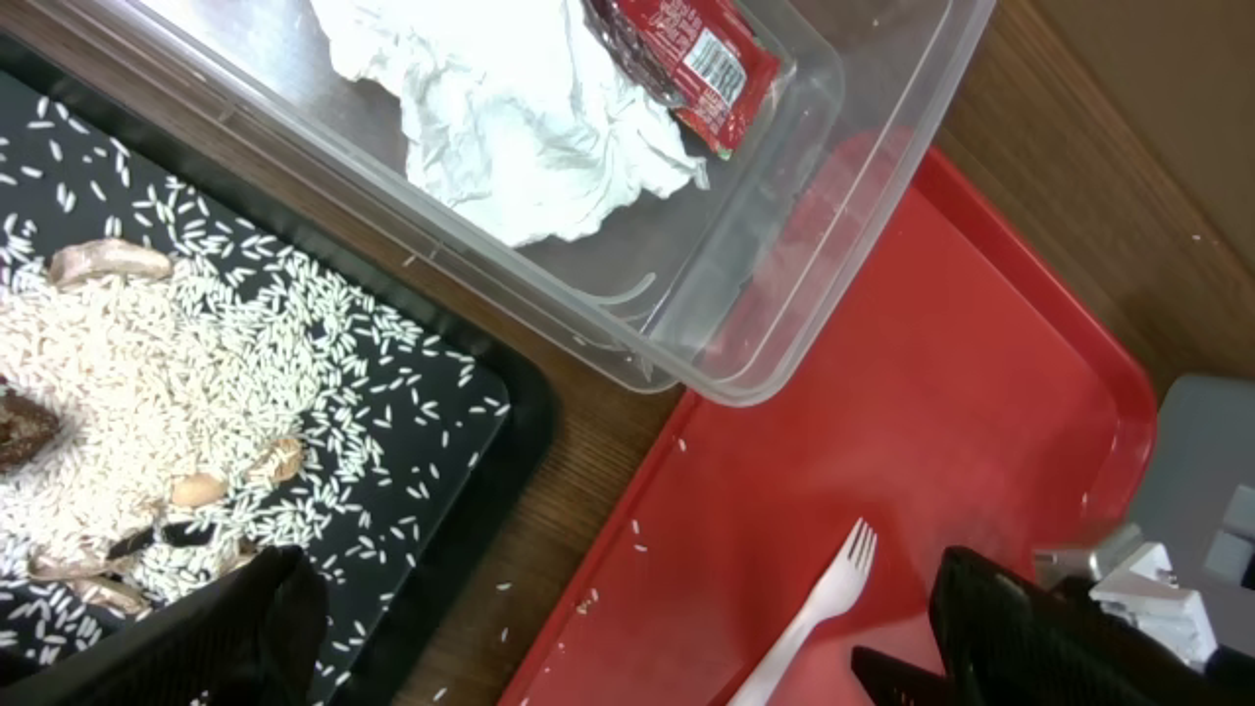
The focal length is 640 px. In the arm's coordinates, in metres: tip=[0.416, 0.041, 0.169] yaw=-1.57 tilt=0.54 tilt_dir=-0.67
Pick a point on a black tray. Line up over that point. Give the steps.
Black tray: pixel (491, 457)
Where the gripper would land: (475, 418)
Offset right in the image ≈ 0.007 m
Offset up in the image ≈ -0.017 m
Image right, in the arm's axes = (cos(yaw), sin(yaw)) = (cos(-1.57), sin(-1.57)) = (0.001, -1.000)
Image up, in the arm's axes = (-sin(yaw), cos(yaw)) = (1.000, 0.001)
Move = offset right × image right + offset up × image up = 0.007 × (0.001, -1.000) + (-0.017) × (1.000, 0.001) = (-0.017, -0.007) m
Target = tip + move = (0.416, 0.041) + (-0.017, -0.007) = (0.399, 0.034) m
Distance to move = √((-0.017)² + (-0.007)²) = 0.018 m
Already lined up (within 0.02 m)? 0.018 < 0.02, so yes
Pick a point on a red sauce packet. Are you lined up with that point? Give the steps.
Red sauce packet: pixel (720, 67)
Where the gripper would land: (475, 418)
Offset right in the image ≈ 0.100 m
Offset up in the image ≈ 0.150 m
Image right, in the arm's axes = (cos(yaw), sin(yaw)) = (cos(-1.57), sin(-1.57)) = (0.001, -1.000)
Image up, in the arm's axes = (-sin(yaw), cos(yaw)) = (1.000, 0.001)
Move = offset right × image right + offset up × image up = 0.100 × (0.001, -1.000) + 0.150 × (1.000, 0.001) = (0.150, -0.100) m
Target = tip + move = (0.416, 0.041) + (0.150, -0.100) = (0.566, -0.059) m
Distance to move = √(0.150² + (-0.100)²) = 0.180 m
Lined up (within 0.02 m)? 0.180 ≥ 0.02, so no
